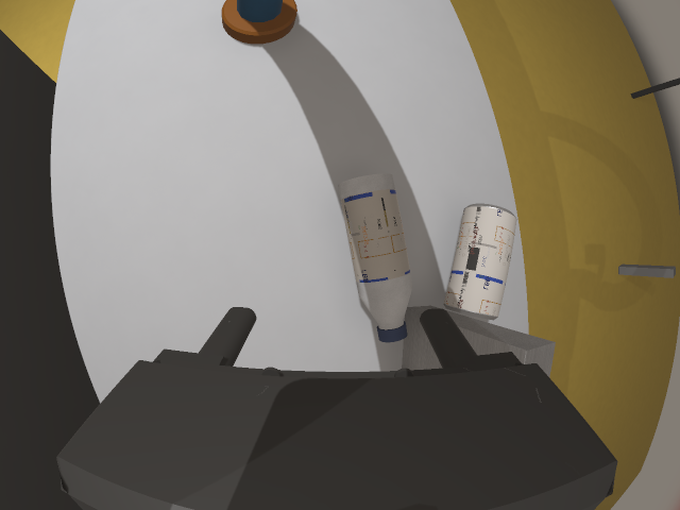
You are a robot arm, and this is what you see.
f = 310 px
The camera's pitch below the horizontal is 75°.
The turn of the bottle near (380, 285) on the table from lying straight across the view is 79°.
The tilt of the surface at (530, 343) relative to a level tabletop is 89°.
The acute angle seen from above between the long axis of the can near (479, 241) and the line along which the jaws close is 76°.
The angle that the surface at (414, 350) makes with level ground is 90°.
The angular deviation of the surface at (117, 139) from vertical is 90°.
